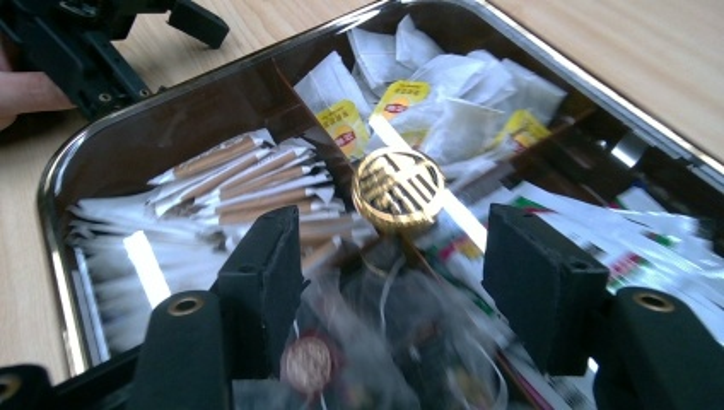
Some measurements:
### How far does the gold round knob at x=397, y=188 lie from the point of view of this shot?
6.0 inches

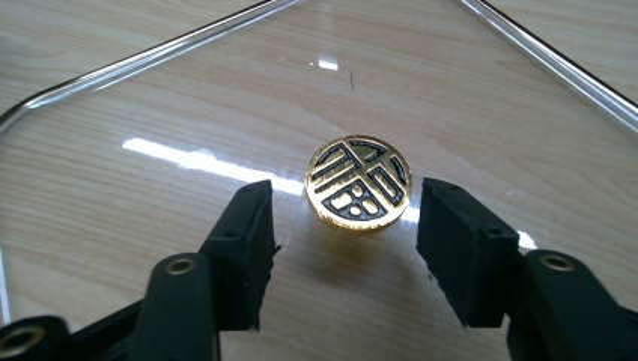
### How far does the point at x=399, y=59 lie from the point of view of this shot?
6.4 inches

